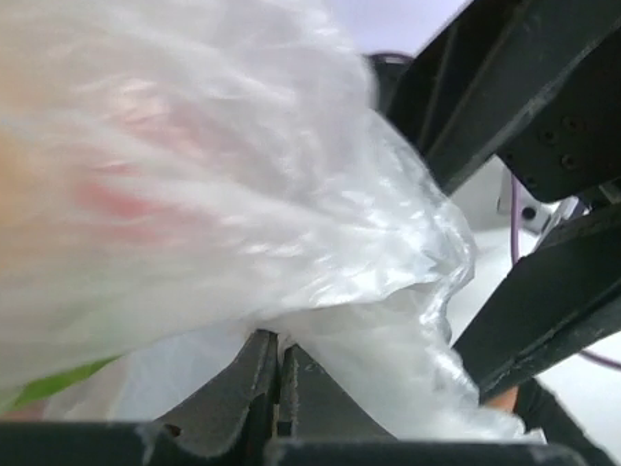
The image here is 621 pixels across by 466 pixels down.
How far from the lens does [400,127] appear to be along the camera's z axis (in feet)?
0.49

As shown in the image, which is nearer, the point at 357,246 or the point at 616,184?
the point at 357,246

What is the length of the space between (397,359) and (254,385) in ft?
0.12

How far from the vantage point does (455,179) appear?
0.373ft

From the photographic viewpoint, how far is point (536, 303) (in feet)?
0.42

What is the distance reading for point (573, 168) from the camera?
15.2 cm

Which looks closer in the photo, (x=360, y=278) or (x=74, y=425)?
(x=74, y=425)

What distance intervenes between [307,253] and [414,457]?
0.286 feet

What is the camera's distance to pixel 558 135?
149 millimetres

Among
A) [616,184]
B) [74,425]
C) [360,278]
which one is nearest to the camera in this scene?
[74,425]

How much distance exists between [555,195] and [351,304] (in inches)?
3.26

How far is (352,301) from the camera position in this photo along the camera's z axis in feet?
0.38

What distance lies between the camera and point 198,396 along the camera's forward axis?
0.297 ft

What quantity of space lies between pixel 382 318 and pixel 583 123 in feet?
0.25

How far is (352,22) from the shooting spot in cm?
75.2

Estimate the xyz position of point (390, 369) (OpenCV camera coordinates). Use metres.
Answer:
(0.018, 0.030, 0.116)

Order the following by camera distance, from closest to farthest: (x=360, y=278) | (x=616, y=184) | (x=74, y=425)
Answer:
(x=74, y=425) → (x=360, y=278) → (x=616, y=184)

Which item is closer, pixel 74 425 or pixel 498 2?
pixel 74 425

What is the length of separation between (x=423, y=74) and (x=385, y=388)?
8.7cm

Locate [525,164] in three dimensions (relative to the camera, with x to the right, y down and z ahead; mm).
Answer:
(64, -20, 162)

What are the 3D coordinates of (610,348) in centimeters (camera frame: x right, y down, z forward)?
(80.1, 30.7, 140.9)

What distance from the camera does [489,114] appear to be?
10.7cm
